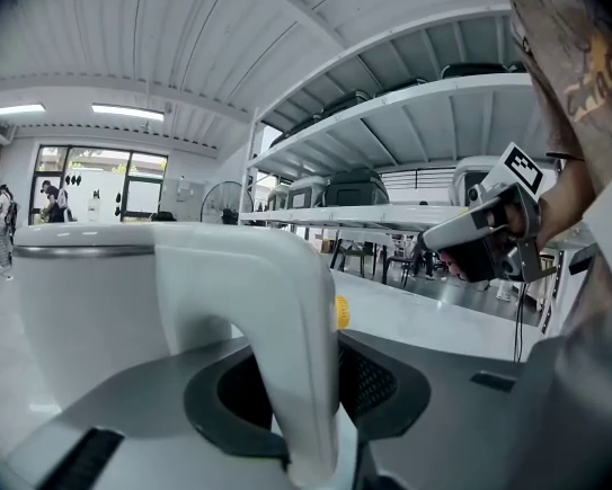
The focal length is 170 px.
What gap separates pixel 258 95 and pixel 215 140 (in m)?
1.880

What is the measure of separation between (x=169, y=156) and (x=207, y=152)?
2.968 feet

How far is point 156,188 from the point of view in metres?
2.904

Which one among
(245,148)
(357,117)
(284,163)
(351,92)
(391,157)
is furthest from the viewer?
(245,148)

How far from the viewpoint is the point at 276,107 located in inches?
40.98

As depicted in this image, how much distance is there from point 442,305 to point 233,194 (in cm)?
232.7

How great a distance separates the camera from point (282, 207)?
3.937 ft

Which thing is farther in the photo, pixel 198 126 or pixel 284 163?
pixel 198 126

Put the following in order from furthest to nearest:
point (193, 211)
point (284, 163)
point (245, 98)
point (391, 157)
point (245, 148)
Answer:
1. point (245, 148)
2. point (193, 211)
3. point (245, 98)
4. point (284, 163)
5. point (391, 157)

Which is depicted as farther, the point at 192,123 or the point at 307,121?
the point at 192,123

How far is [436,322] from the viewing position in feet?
1.810

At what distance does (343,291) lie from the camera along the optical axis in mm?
878

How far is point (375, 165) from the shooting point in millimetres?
1068

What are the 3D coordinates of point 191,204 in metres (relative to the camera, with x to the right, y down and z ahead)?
(-2.485, -0.878, 3.206)

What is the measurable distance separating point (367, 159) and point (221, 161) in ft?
12.804

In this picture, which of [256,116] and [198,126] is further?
[198,126]

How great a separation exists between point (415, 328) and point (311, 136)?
946 mm

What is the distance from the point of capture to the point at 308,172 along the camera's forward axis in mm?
1376

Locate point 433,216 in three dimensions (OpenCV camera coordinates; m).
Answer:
(0.345, -0.076, 0.397)

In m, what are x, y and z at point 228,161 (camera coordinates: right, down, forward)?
(-1.967, -2.121, 3.823)

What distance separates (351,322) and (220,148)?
15.192ft

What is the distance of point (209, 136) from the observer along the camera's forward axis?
303.7cm

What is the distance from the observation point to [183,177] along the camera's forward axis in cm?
315.7
